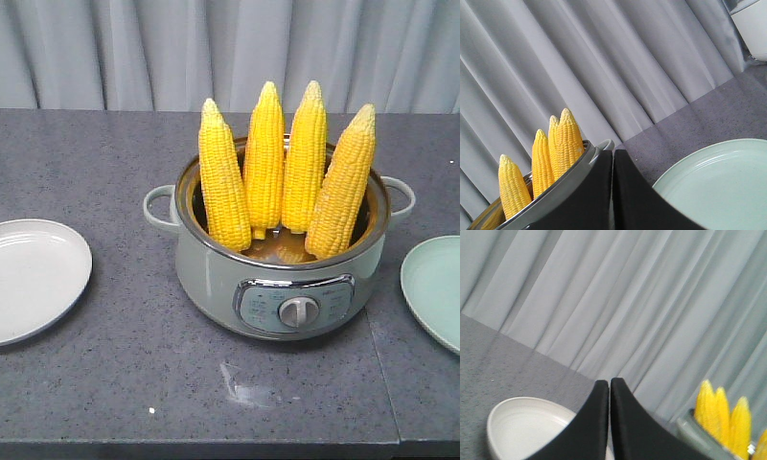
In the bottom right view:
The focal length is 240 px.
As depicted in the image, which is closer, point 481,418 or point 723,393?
point 481,418

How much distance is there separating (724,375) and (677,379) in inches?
7.30

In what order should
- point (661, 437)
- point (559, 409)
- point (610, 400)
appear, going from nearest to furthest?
point (661, 437) → point (610, 400) → point (559, 409)

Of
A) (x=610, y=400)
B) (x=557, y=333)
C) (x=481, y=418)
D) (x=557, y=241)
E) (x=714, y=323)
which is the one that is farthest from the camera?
(x=714, y=323)

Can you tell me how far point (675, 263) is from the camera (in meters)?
0.799

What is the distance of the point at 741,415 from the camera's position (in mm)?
508

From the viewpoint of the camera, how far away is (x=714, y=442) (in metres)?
0.363

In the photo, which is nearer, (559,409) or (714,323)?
(559,409)

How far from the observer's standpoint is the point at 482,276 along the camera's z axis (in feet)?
2.383

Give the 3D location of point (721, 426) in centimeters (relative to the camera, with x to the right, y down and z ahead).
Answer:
(22.1, 17.9, 47.2)

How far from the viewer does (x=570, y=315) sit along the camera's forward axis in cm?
76.8

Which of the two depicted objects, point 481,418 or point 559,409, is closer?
point 481,418

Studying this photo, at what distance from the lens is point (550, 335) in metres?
0.778

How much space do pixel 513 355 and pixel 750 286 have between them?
805 millimetres

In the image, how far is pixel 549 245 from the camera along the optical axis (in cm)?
73.8

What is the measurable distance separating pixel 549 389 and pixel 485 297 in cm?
37.6

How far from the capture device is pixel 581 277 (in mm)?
771

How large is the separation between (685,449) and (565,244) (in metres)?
0.747

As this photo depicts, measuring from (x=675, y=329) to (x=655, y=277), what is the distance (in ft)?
0.624

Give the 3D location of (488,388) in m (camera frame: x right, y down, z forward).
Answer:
(-0.208, 0.092, 0.419)

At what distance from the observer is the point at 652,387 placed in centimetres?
84.4

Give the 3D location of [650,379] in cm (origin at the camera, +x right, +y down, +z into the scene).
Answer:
(14.7, 15.4, 83.9)

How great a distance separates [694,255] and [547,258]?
0.470m
